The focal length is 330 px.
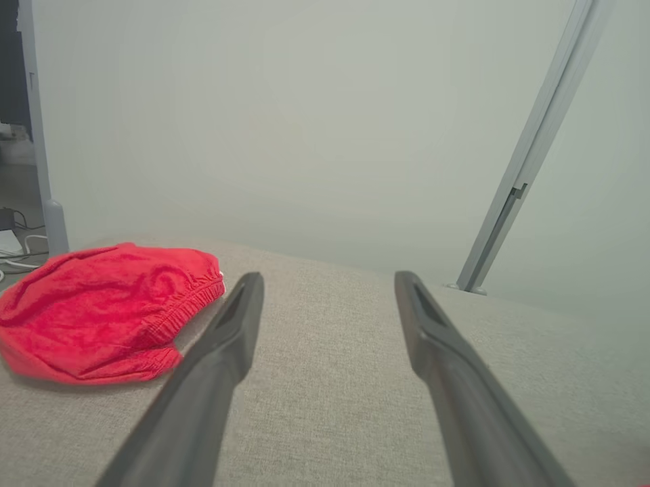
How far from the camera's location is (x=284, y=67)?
2.071 feet

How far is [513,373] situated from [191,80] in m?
0.706

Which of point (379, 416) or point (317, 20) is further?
point (317, 20)

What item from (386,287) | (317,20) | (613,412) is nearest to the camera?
(613,412)

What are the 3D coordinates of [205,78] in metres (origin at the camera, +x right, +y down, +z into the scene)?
(-0.230, -0.319, 0.646)

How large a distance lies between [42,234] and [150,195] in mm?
684

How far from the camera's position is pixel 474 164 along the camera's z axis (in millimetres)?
686

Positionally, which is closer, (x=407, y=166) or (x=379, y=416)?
(x=379, y=416)

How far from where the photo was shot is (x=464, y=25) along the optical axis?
22.89 inches

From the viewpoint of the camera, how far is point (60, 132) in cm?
70.8

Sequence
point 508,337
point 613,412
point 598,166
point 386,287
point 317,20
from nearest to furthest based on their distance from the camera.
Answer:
point 613,412
point 508,337
point 386,287
point 317,20
point 598,166

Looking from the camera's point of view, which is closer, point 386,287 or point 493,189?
point 386,287

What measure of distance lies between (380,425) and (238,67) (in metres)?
0.641

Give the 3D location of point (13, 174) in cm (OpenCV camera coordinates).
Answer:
(-141.3, -31.2, 150.9)

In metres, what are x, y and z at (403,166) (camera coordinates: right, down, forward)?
(0.164, -0.161, 0.696)

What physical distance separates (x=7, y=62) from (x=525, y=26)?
194.9 cm

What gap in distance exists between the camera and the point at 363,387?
0.272 metres

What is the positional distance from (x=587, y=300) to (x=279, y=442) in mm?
907

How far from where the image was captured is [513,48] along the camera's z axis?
1.940ft

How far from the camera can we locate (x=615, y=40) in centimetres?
57.4

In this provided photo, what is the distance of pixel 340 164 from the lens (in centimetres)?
70.2

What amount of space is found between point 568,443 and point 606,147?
26.12 inches

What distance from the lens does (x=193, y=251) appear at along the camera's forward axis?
0.335 metres
